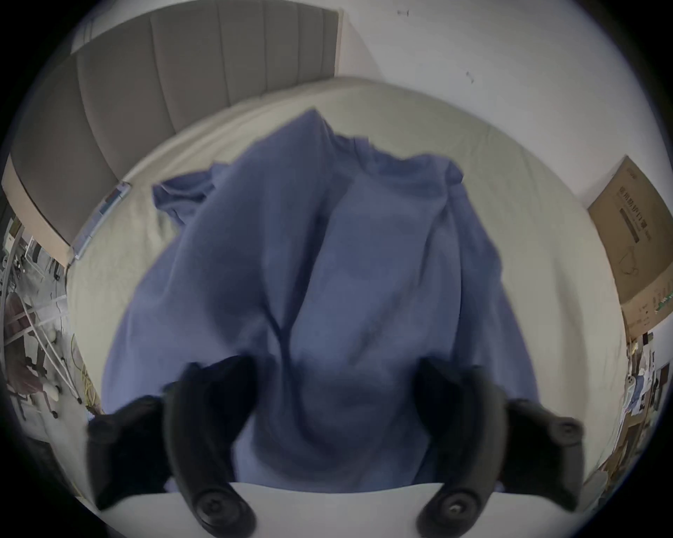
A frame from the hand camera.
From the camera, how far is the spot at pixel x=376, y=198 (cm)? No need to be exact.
19
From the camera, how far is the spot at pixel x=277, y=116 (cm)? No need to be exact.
28
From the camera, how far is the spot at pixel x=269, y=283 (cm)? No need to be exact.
14
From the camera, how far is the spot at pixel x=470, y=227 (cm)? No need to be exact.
20
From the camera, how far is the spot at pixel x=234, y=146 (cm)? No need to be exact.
22
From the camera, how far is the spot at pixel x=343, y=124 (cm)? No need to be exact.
27
